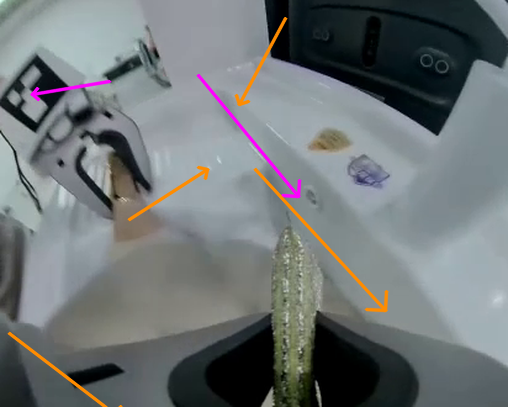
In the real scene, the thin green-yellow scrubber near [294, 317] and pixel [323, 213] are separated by 12.3 centimetres, point to point.
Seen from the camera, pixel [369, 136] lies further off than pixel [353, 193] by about 2.8 centimetres.
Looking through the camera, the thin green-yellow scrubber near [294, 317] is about 7.0 centimetres away.
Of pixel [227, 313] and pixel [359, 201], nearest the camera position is pixel [359, 201].
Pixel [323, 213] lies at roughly 17.4 centimetres from the camera.
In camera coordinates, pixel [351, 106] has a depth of 18.5 centimetres.
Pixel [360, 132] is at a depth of 17.5 centimetres.
